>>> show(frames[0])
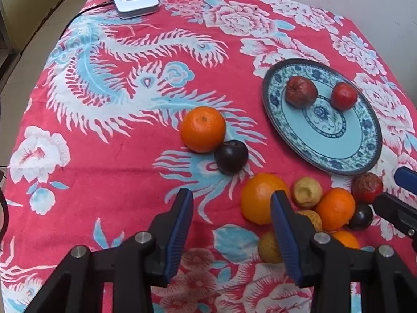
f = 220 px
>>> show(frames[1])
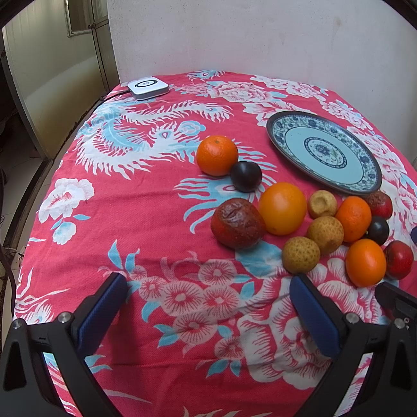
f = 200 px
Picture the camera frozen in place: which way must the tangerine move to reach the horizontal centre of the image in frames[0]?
Left.
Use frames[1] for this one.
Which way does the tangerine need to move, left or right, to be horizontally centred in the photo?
Left.
